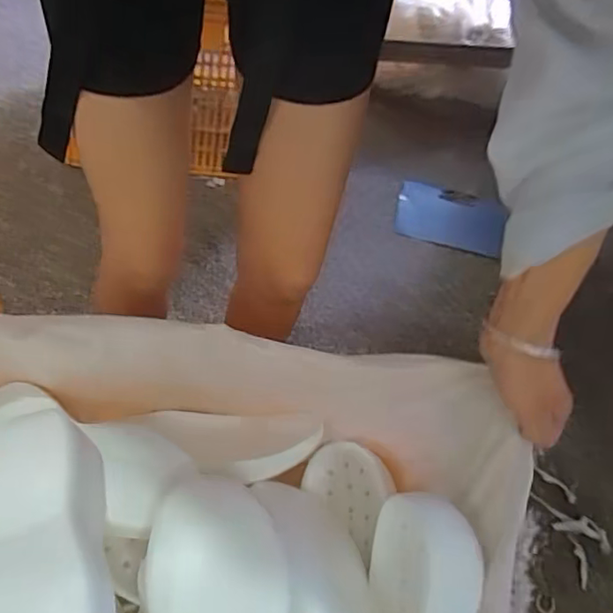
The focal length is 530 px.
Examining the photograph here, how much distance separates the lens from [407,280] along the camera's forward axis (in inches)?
55.50

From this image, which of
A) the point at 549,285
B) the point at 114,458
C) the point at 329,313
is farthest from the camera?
the point at 329,313

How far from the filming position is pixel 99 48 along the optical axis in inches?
19.63

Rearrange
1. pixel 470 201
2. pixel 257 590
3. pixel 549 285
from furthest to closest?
1. pixel 470 201
2. pixel 549 285
3. pixel 257 590

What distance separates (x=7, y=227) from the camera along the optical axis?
1223mm

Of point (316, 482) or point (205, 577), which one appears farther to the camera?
point (316, 482)

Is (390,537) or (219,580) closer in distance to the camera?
(219,580)

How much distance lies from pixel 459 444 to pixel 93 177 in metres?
0.423

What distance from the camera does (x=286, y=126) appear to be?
1.902 feet

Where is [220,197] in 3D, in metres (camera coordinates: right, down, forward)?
(-0.211, -0.236, 1.300)

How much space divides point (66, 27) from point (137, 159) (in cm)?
12.1

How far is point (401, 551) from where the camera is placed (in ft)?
1.542

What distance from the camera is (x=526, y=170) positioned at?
0.406 metres

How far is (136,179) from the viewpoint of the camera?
52.2 centimetres

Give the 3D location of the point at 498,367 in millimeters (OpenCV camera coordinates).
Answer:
(139, 52, 432)

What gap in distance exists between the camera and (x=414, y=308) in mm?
1340

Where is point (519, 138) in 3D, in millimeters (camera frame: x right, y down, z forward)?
(129, -98, 405)

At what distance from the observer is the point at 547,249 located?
0.412 meters

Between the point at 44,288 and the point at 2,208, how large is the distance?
291 mm

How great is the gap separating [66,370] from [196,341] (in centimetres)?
13.6

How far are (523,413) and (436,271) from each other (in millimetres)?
1030

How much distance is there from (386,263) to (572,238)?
1.032 m
